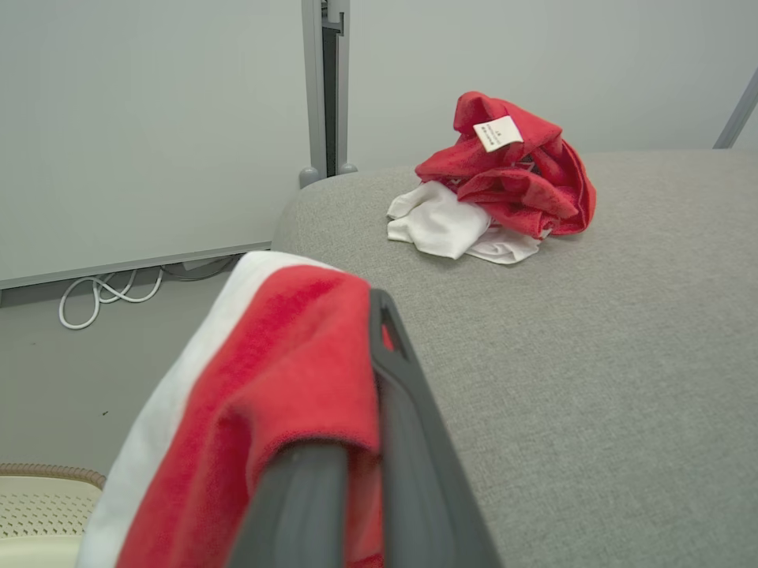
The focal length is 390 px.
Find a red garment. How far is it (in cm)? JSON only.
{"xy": [527, 182], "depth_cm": 28.9}
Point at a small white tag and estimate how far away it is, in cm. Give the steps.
Position in the image: (499, 132)
Edge pixels: (479, 139), (517, 127)
Apparent size = √((517 − 479)² + (139 − 127)²) = 40 px
Physical size ≈ 2.9 cm
Distance = focal length × physical size ÷ apparent size = 390 × 2.9 ÷ 40 = 28.3 cm
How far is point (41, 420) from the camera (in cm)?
58.3
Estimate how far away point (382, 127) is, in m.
0.744
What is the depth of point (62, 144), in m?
0.604
